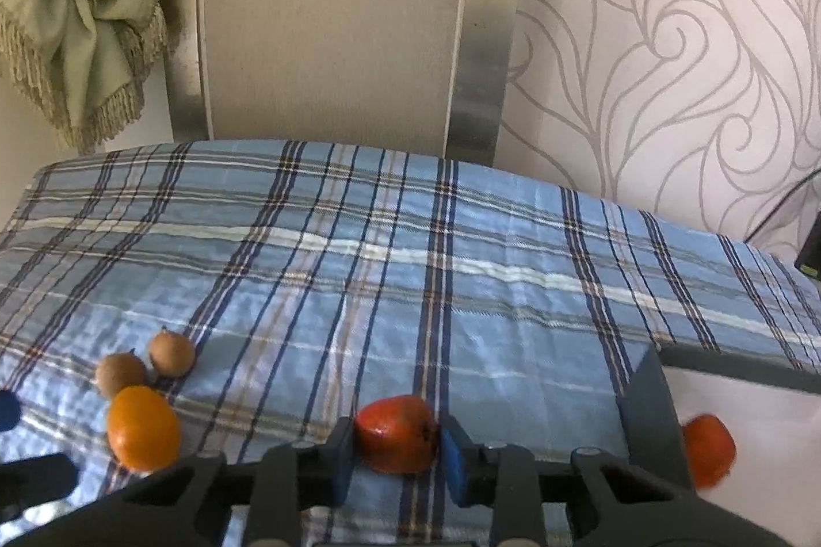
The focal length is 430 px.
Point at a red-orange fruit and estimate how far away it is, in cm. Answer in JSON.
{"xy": [398, 433], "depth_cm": 13.0}
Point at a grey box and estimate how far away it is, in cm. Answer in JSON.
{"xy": [654, 412], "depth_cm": 15.5}
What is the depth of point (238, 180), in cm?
31.6
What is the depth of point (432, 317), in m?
0.234
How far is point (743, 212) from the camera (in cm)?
43.2
